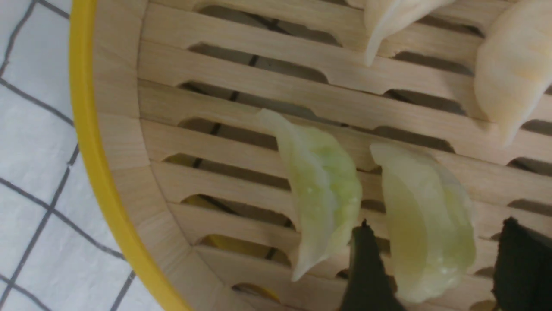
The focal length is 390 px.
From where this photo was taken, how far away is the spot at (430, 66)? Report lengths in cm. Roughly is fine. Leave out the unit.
15
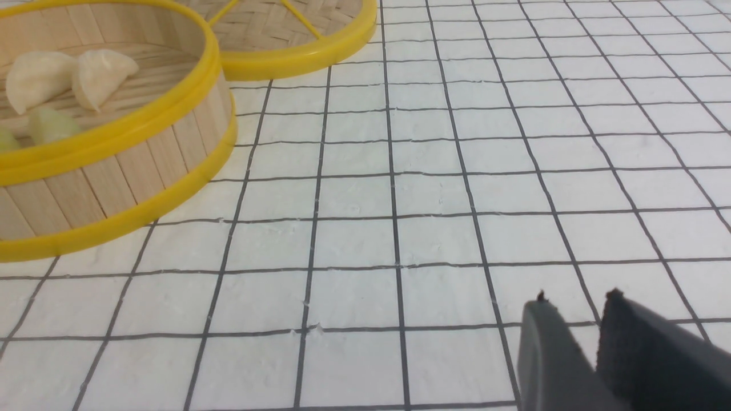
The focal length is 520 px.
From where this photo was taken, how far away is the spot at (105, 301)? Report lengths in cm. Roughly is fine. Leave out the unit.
27
